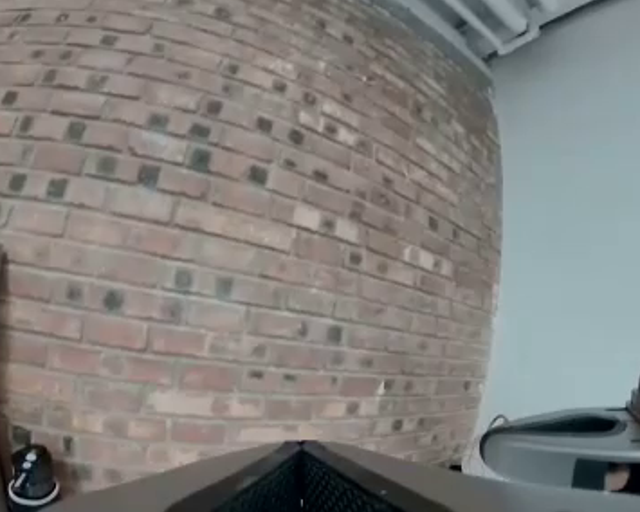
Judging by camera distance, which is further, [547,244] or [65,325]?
[547,244]

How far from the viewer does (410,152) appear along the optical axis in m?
0.768

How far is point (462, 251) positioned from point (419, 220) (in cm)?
21.6

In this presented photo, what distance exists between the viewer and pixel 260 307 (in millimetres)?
512

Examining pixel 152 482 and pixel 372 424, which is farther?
pixel 372 424

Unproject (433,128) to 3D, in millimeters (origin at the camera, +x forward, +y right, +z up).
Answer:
(842, 362, 416)

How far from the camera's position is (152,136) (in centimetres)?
45.5

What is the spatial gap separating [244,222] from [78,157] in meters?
0.337

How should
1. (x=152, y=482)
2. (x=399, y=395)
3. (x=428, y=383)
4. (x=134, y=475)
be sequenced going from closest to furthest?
(x=152, y=482) → (x=134, y=475) → (x=399, y=395) → (x=428, y=383)

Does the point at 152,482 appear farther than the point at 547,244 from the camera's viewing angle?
No

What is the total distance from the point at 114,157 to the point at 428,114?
868 mm

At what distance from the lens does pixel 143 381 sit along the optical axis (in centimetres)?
38.7

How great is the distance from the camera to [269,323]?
515 millimetres

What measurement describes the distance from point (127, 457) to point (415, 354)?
724mm

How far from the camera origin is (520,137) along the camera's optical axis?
1.001m

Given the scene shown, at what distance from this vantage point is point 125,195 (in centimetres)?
42.1

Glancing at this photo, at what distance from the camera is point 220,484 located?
55 mm

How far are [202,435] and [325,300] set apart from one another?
376mm

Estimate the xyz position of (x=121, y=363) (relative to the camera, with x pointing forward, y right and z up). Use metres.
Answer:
(0.376, -0.345, -0.174)

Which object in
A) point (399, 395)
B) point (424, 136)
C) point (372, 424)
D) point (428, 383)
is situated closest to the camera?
point (372, 424)

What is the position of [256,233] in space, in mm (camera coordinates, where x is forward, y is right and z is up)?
(528, -122, 46)

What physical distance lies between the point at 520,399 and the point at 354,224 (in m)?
0.827

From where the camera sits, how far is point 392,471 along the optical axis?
6.5cm
